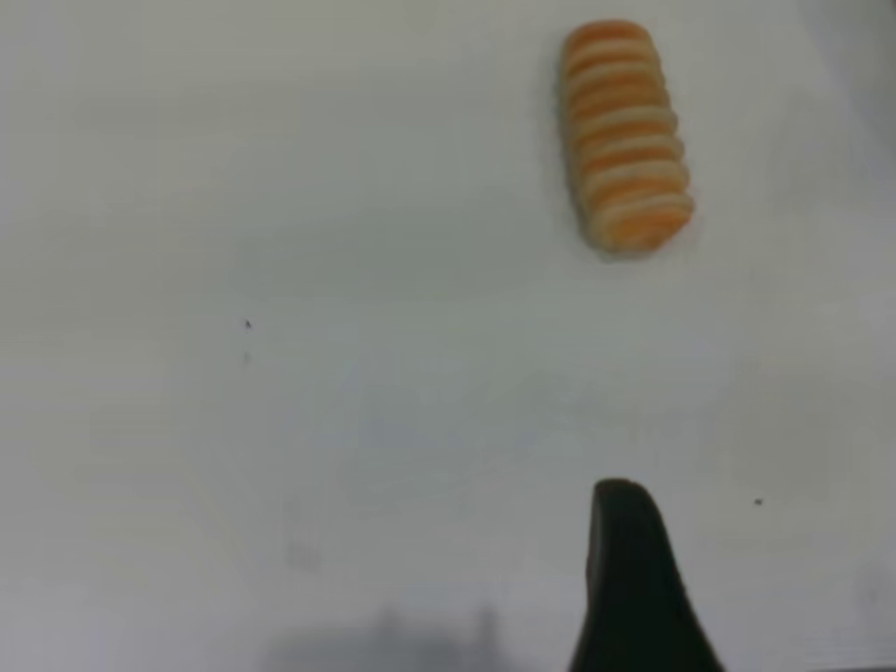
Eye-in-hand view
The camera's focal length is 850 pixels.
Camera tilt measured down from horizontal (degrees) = 72
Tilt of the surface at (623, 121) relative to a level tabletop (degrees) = 12
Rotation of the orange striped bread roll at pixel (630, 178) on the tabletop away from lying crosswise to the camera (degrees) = 85
